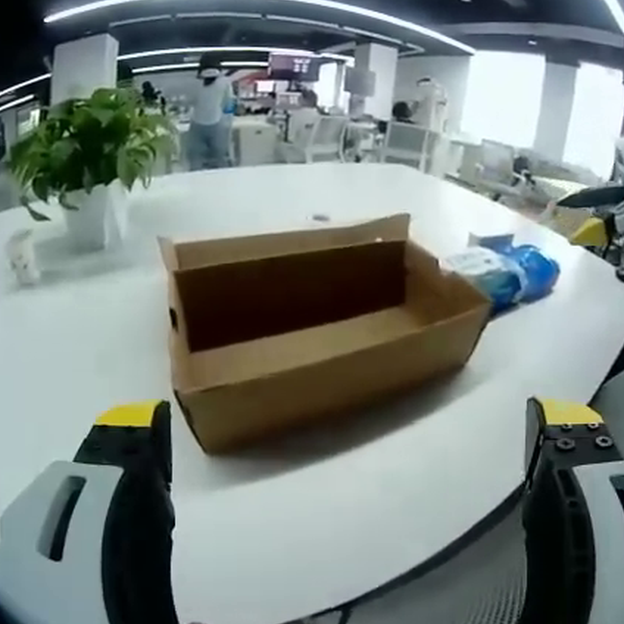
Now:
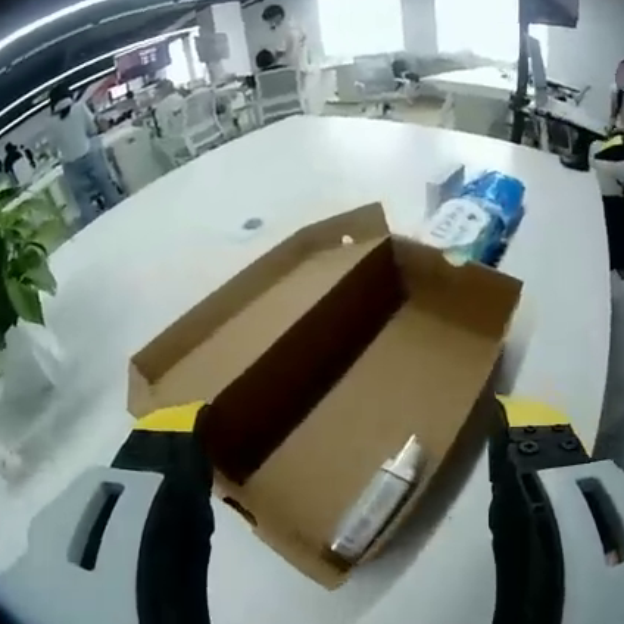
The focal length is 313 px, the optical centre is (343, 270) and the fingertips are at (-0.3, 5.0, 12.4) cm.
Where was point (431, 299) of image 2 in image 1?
[418, 305]
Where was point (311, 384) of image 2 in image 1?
[288, 316]
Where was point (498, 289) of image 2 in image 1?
[466, 297]
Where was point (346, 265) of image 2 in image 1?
[354, 244]
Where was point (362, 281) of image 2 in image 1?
[361, 263]
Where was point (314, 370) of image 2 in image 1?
[296, 304]
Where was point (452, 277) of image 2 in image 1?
[440, 286]
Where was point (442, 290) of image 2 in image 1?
[430, 298]
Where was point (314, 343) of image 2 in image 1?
[305, 281]
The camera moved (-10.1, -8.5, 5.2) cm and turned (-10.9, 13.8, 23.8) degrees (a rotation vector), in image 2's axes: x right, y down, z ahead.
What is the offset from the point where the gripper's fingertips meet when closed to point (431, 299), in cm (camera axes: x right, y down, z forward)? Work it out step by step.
Same point in image 1: (418, 305)
Lens distortion: small
With the camera's turn undone = (418, 305) rotated by (10.9, -13.8, -23.8) degrees = (339, 229)
Parallax in x = 339 − 431 = -92 px
Pixels from centre = 339 − 343 = -4 px
Depth = (focal length × move right − pixels from centre × move ahead) / parallax = (313 × (-10.1) − (-4) × 5.2) / (-92) = (-3161.3 − (-20.8)) / (-92) = -3140.5 / (-92) = 34.1 cm
Right of the camera ≈ 9.9 cm
Down from the camera ≈ 3.3 cm
From the fingertips = (right, down, depth) − fingertips = (9.9, 3.3, 34.1) − (-0.3, 5.0, 12.4) = (10.2, -1.7, 21.7) cm
Is that point where the fingertips would close? no
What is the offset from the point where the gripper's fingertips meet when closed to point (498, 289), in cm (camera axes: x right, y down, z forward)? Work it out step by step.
Same point in image 1: (466, 297)
Lens distortion: large, but it has little effect on this depth
With the camera's turn undone = (466, 297) rotated by (10.9, -13.8, -23.8) degrees = (376, 204)
Parallax in x = 376 − 498 = -122 px
Pixels from centre = 376 − 343 = 33 px
Depth = (focal length × move right − pixels from centre × move ahead) / parallax = (313 × (-10.1) − 33 × 5.2) / (-122) = (-3161.3 − 171.6) / (-122) = -3332.9 / (-122) = 27.3 cm
Right of the camera ≈ 14.8 cm
Down from the camera ≈ 1.8 cm
From the fingertips = (right, down, depth) − fingertips = (14.8, 1.8, 27.3) − (-0.3, 5.0, 12.4) = (15.1, -3.2, 14.9) cm
Is that point where the fingertips would close? no
